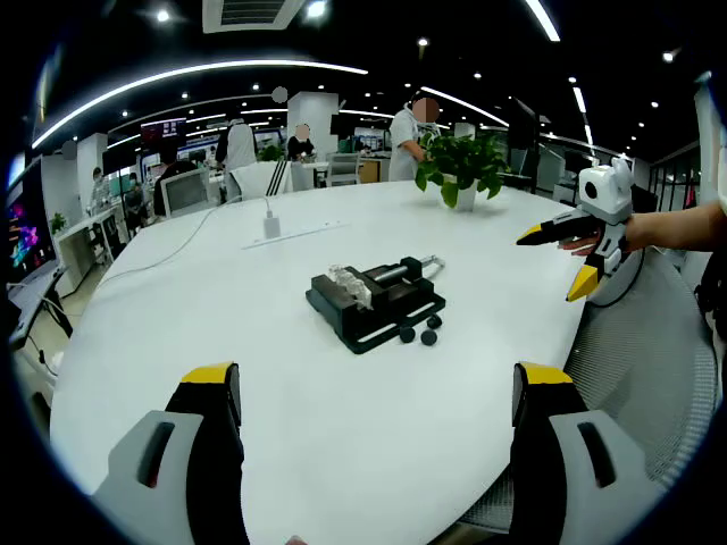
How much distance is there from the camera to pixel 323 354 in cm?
23.9

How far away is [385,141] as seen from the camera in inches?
212.55

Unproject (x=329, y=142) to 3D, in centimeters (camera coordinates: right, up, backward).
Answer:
(-92.3, 268.6, -474.8)

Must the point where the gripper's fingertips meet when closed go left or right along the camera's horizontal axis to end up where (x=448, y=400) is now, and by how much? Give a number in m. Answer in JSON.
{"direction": "right", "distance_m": 0.066}

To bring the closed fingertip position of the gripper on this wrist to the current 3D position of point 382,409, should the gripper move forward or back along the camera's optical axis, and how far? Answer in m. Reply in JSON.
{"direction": "forward", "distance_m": 0.067}

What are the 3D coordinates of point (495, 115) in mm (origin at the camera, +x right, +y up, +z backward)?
(2951, 3572, -4370)

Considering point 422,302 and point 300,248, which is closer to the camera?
point 422,302

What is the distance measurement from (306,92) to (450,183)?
208.55 inches

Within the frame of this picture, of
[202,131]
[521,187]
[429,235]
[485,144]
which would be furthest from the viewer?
[202,131]

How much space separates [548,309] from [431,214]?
0.524 m

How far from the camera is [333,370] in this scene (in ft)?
0.725

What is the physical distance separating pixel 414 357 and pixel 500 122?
6.365 m

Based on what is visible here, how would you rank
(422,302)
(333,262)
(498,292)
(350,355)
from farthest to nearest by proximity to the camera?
(333,262)
(498,292)
(422,302)
(350,355)

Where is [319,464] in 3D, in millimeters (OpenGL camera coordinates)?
(-40, -151, -132)

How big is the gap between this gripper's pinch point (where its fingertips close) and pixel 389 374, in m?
0.114

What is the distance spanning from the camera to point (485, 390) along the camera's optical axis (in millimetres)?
193

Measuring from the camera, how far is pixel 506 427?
152 mm

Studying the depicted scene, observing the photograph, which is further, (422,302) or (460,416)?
(422,302)

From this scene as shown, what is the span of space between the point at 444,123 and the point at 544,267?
19.239 ft

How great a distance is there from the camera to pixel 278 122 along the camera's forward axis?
5.168 metres

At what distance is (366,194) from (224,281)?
2.578 feet

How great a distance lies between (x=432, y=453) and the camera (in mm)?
141

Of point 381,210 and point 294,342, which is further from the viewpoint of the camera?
point 381,210

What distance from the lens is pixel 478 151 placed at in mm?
675

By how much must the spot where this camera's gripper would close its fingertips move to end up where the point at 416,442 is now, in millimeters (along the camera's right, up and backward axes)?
(32, -83, -36)

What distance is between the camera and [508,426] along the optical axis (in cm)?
15.2

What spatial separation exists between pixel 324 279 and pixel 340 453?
200mm
